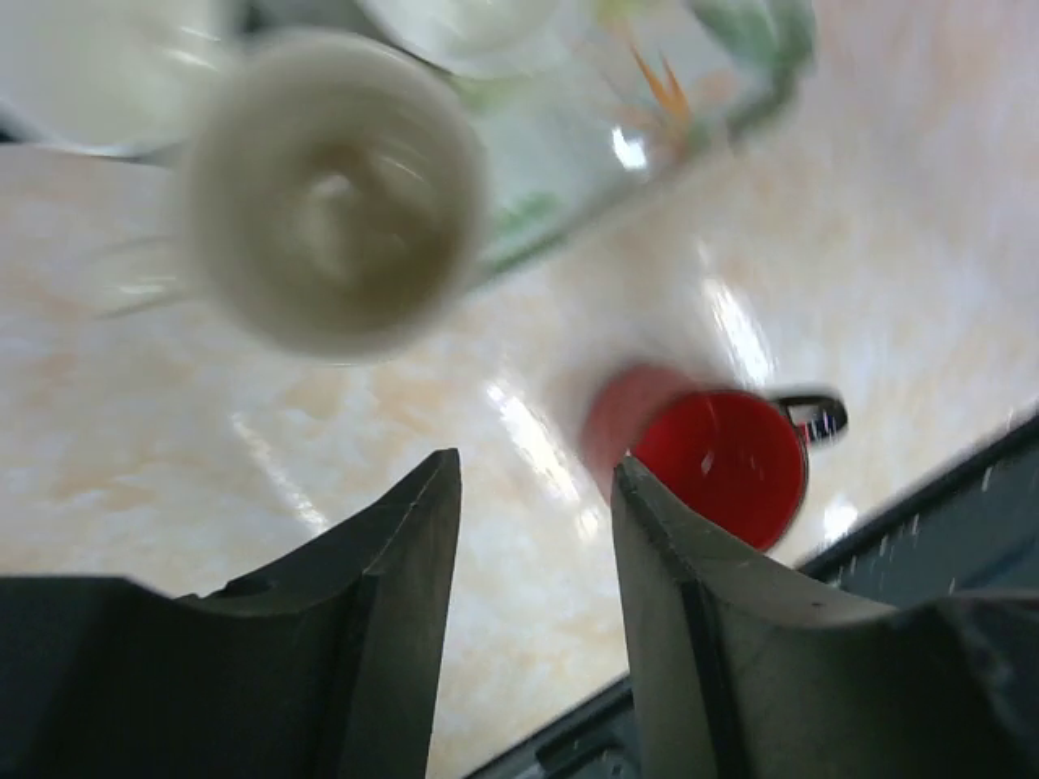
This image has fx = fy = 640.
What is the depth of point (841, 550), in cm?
39.0
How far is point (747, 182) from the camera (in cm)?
33.9
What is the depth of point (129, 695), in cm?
3.8
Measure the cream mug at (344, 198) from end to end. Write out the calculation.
True size: about 8.7 cm
Opposite edges: (175, 163), (485, 228)
Apparent size = sqrt((485 - 175)^2 + (228 - 163)^2) = 317 px
